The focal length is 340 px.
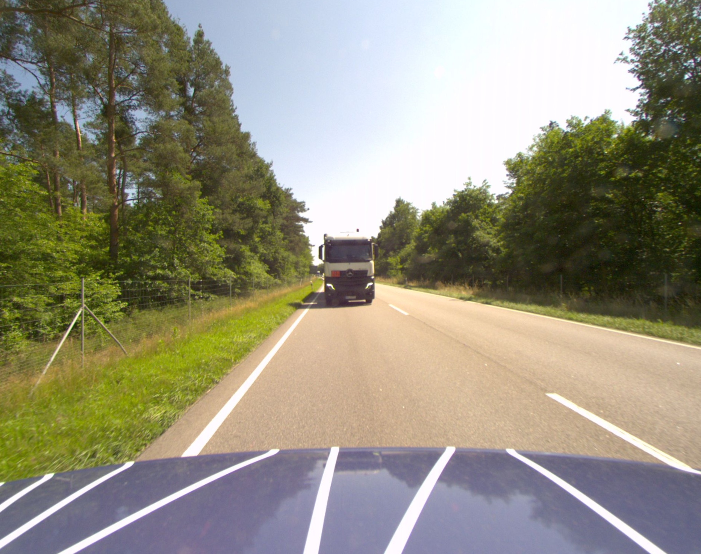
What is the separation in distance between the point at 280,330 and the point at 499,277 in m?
23.8

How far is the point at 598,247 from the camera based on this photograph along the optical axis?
65.5 feet

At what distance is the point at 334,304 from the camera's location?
18719mm

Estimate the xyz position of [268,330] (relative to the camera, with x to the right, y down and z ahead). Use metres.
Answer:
(-2.42, 1.56, 9.90)

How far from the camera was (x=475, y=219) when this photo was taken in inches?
1322

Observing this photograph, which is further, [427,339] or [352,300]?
[352,300]

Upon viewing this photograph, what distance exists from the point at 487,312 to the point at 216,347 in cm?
1010

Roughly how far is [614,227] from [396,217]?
61710mm

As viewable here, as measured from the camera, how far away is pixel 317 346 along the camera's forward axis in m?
7.93

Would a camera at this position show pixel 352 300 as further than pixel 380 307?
Yes

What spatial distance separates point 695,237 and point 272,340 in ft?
81.5

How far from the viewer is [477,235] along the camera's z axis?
102ft

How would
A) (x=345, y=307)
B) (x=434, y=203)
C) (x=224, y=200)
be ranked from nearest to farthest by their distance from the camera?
1. (x=345, y=307)
2. (x=224, y=200)
3. (x=434, y=203)

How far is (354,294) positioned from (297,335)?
8775 millimetres

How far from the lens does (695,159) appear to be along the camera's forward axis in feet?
63.0

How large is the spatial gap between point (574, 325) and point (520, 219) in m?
14.4

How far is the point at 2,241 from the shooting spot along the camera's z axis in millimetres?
12323

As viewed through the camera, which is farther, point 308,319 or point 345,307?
point 345,307

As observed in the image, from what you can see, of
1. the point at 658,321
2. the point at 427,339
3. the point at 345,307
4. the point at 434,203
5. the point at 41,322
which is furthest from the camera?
the point at 434,203

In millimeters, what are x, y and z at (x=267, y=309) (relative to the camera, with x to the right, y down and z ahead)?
(-4065, 1585, 16442)

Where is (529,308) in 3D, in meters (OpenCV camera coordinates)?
(6.91, 1.24, 13.66)

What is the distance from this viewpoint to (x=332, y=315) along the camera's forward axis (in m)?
13.7

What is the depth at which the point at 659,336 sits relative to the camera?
776 centimetres
